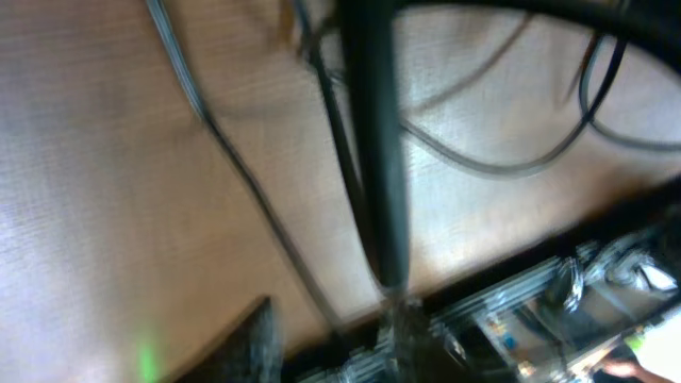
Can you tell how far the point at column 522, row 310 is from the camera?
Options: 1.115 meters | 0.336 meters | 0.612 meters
0.336 meters
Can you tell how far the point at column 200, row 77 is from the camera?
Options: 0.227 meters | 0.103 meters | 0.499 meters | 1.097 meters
0.103 meters
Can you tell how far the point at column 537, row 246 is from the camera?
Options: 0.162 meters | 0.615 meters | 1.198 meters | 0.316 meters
0.316 meters
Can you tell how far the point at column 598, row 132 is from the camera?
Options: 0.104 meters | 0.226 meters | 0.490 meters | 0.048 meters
0.226 meters
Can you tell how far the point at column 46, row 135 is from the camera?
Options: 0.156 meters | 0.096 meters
0.096 meters
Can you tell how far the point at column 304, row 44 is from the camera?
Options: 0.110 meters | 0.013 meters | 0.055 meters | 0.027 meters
0.110 meters
